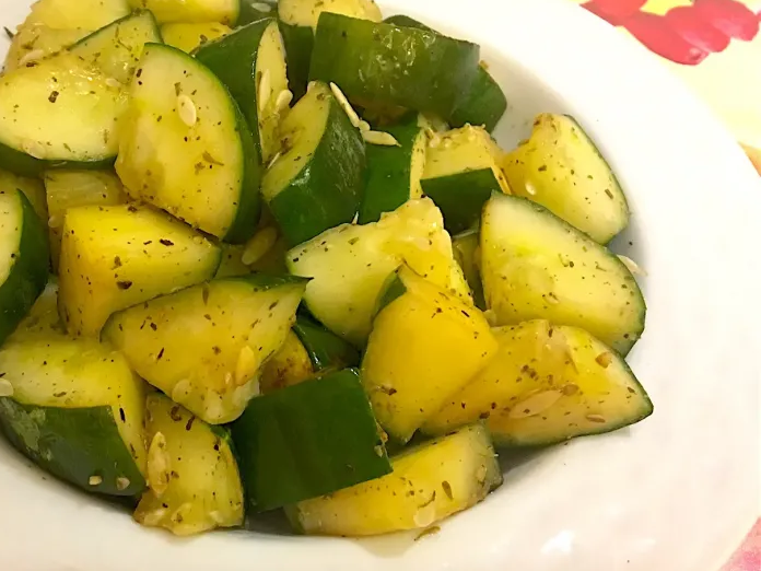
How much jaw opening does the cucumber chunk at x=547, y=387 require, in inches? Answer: 1 in
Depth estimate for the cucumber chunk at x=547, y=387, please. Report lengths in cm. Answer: 26 cm
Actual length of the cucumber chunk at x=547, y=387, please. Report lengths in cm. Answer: 4 cm
